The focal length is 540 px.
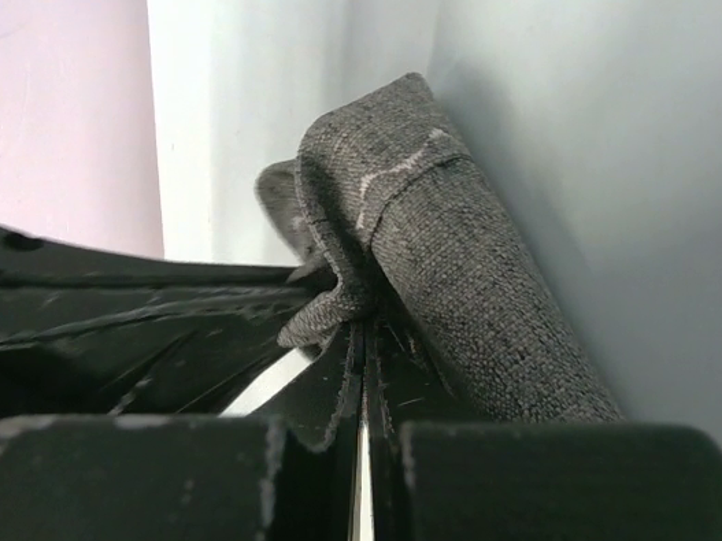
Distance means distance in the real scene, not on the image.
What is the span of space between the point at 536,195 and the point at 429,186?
0.031m

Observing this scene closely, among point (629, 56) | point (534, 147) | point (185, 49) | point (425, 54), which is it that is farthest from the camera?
point (185, 49)

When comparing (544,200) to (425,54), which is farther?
(425,54)

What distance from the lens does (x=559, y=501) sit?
1.19 inches

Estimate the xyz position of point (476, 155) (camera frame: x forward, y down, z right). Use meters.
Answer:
(0.152, -0.034, 0.034)

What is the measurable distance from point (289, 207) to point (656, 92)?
0.325 feet

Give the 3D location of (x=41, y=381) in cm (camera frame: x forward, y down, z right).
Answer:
(14.0, 2.9, -8.3)

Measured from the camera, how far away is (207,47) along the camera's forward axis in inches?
14.90

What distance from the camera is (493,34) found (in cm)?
13.6

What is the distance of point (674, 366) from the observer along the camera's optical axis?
0.352ft

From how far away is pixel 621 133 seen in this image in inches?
4.32

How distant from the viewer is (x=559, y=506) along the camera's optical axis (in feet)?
0.099

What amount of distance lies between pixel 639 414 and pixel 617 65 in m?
0.076

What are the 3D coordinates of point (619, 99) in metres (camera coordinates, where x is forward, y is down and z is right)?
(0.109, -0.036, 0.055)

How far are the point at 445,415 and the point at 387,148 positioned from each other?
0.237 feet

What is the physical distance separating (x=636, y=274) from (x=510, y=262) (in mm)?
27

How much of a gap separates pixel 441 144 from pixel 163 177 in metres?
0.572

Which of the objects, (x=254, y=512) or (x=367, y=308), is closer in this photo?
(x=254, y=512)

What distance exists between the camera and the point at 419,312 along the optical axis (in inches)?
4.80

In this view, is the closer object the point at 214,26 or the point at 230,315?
the point at 230,315

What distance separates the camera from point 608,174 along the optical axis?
0.375 ft

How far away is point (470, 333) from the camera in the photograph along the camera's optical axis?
0.381ft

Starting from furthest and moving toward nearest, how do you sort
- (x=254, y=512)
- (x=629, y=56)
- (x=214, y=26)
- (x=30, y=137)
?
1. (x=30, y=137)
2. (x=214, y=26)
3. (x=629, y=56)
4. (x=254, y=512)
